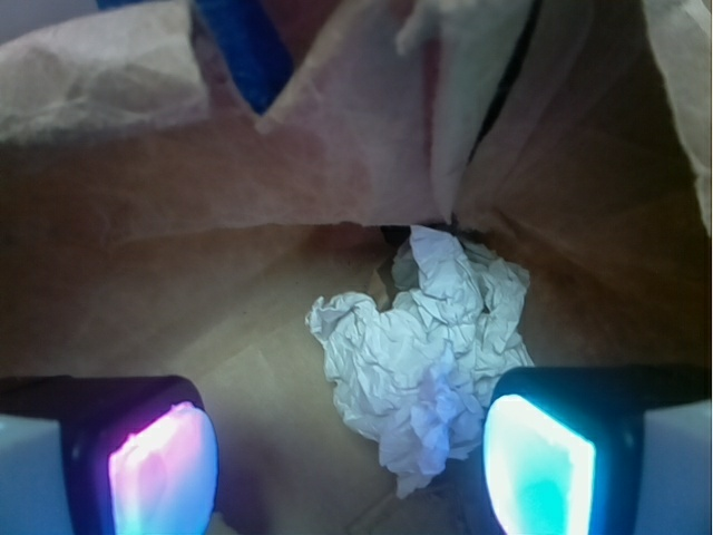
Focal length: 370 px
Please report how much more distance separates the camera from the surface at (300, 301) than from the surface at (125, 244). 36mm.
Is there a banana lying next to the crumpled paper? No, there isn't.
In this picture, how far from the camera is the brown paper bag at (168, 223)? 85mm.
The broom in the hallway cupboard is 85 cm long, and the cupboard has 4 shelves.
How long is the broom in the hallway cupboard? The broom is 85 cm long.
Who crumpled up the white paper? Can't tell from the photo.
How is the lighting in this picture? It's fairly dim, with bright pink and cyan glows on the gripper's fingertips.
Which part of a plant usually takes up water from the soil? The roots.
